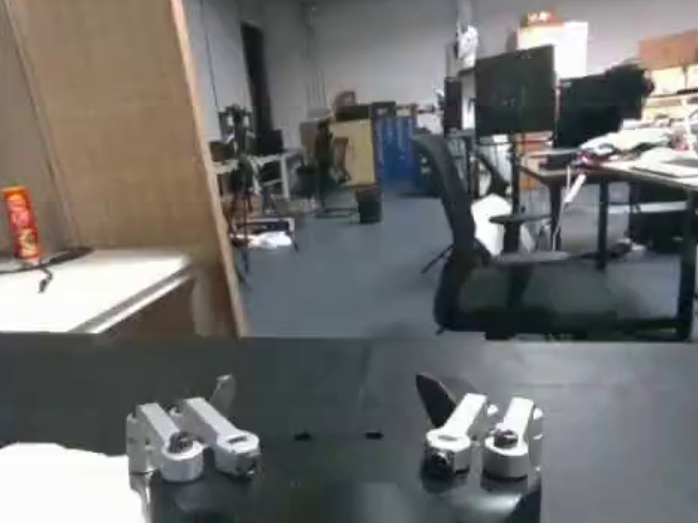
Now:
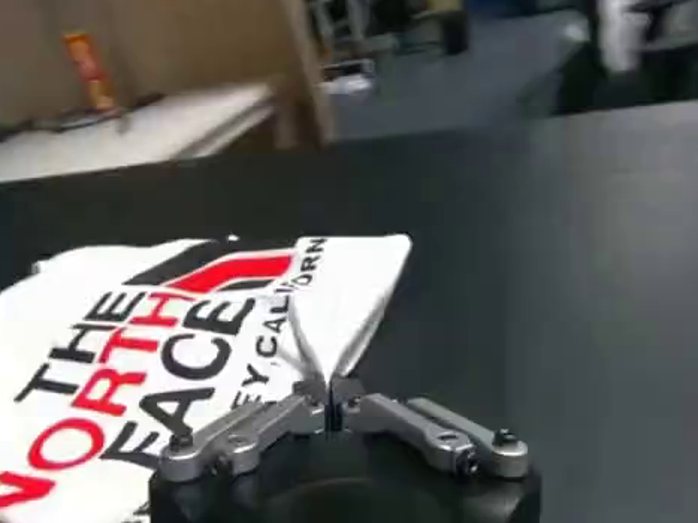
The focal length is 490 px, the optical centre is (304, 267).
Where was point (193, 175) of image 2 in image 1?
[97, 351]
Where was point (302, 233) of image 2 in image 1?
hidden
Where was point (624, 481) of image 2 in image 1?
out of view
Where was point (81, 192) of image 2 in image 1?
out of view
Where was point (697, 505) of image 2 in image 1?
out of view
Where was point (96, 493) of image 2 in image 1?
out of view
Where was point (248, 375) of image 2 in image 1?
out of view
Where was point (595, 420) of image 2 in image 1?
out of view
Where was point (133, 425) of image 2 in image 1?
out of view
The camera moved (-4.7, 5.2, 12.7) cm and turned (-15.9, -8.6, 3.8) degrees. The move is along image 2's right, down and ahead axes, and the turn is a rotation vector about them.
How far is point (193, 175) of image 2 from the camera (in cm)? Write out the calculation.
In image 1: (97, 351)
Lens distortion: small
With the camera's turn undone = (97, 351) rotated by (15.9, 8.6, -3.8) degrees = (182, 224)
Parallax in y = 224 - 175 = 49 px
Pixels from centre = 224 - 267 = -43 px
Depth = (focal length * move down - pixels from centre * move ahead) / parallax = (490 * 5.2 - (-43) * 12.7) / 49 = (2548 - (-546.1)) / 49 = 3094.1 / 49 = 63.1 cm
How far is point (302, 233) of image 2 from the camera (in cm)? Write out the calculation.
In image 1: hidden, so can't triangulate
Depth ~ 39.5 cm
